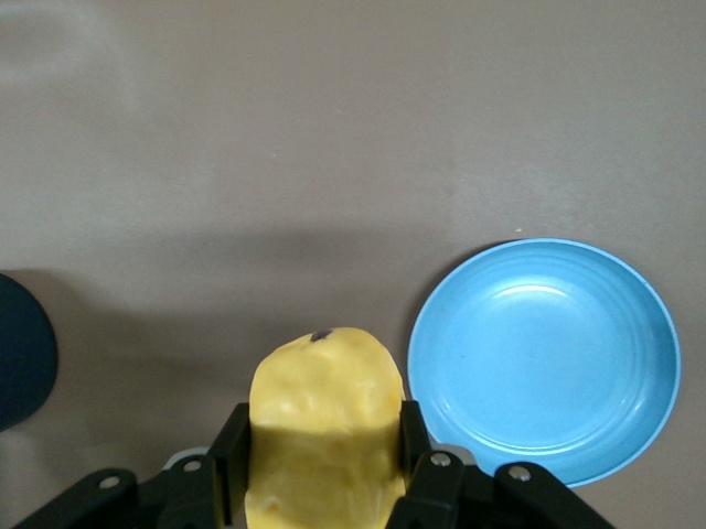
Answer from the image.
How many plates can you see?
I can see one plate.
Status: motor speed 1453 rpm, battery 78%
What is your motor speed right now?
1453 rpm
How far does the camera sit from the plate located at (546,354), in cm?
33.9 cm.
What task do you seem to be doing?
I seem to be picking up or moving the yellow potato-like object, perhaps to put it on the plate.
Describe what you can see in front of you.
My black gripper is holding a lumpy yellow object that looks like a potato, above a plain grey-beige surface. A round blue plate sits to the right, and part of a dark blue rounded object shows at the left edge.
